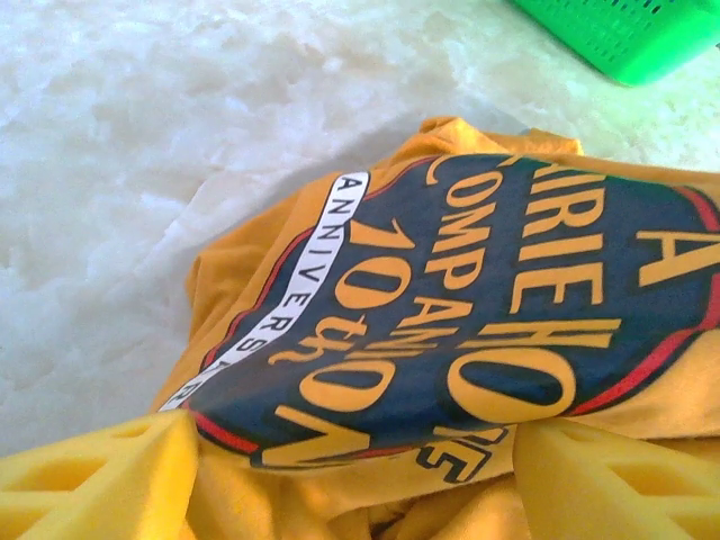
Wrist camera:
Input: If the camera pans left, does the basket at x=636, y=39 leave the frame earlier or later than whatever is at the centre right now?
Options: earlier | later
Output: earlier
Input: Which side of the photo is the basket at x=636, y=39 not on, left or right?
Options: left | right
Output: left
